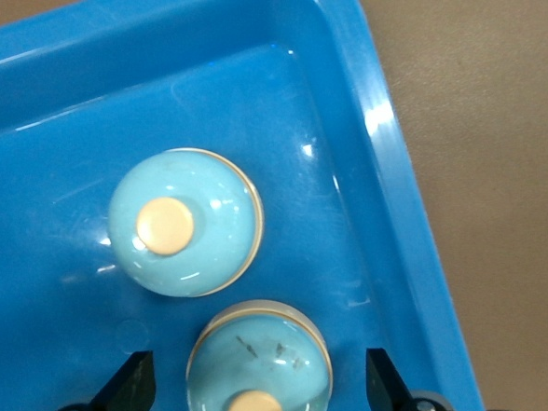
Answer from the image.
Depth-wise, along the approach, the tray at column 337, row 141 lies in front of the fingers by 0.5 centimeters.
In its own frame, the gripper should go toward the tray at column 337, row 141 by 3.5 centimeters right and 9.7 centimeters up.
